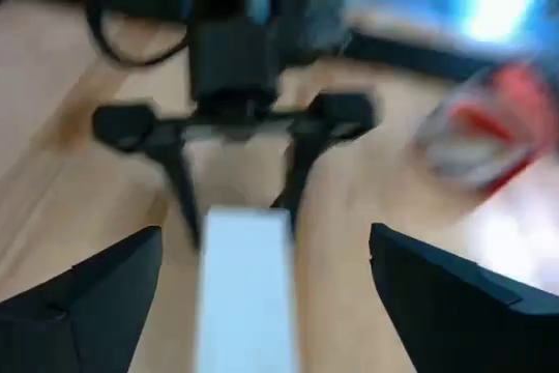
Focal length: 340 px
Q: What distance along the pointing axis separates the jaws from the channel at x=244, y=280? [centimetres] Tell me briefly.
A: 6.2 centimeters ahead.
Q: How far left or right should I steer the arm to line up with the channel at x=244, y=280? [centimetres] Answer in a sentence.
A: I'd say 1.0 centimeters to the left.
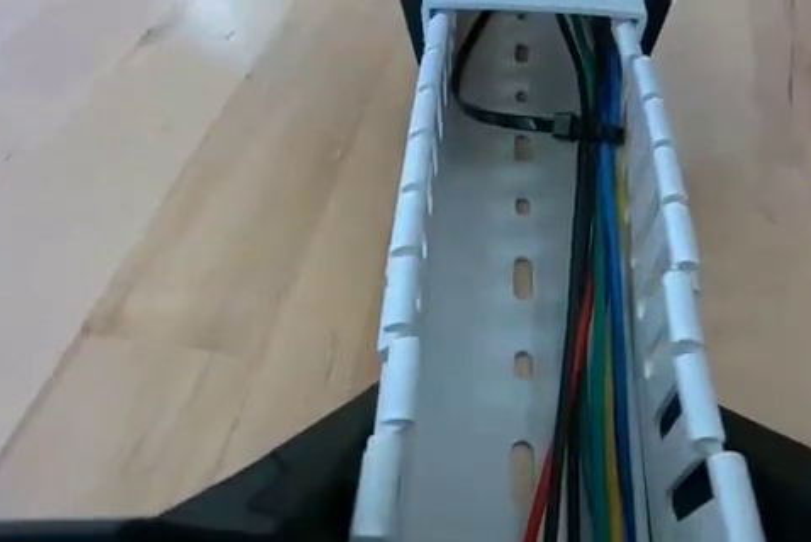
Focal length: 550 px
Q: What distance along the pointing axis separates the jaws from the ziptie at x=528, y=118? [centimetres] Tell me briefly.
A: 6.9 centimeters ahead.
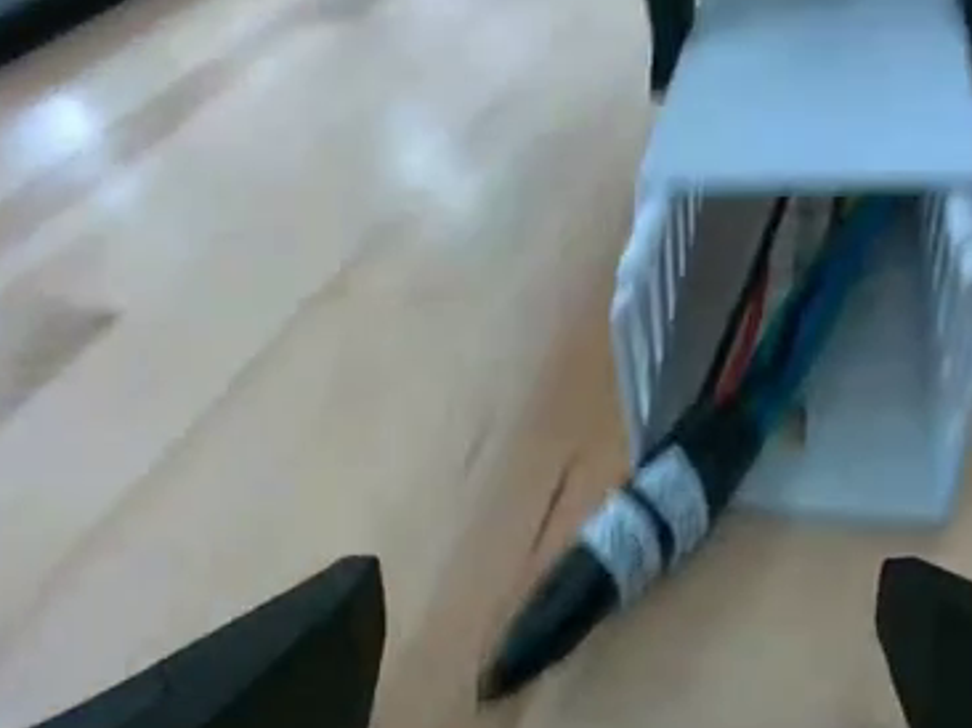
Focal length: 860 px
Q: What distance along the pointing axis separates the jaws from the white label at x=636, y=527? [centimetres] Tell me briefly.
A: 3.7 centimeters ahead.
